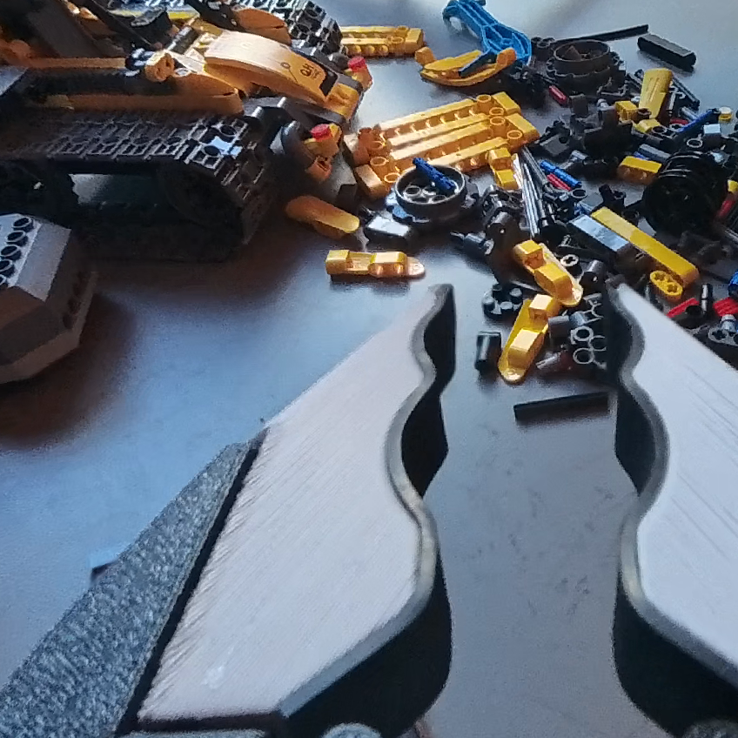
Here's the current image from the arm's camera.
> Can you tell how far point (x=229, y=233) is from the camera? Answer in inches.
12.0 in
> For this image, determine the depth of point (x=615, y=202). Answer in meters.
0.280 m
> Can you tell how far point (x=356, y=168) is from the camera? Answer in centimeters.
34.6 cm
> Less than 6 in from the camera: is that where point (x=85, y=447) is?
No
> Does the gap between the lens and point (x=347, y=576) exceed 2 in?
Yes
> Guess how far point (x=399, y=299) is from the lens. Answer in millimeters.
279 mm
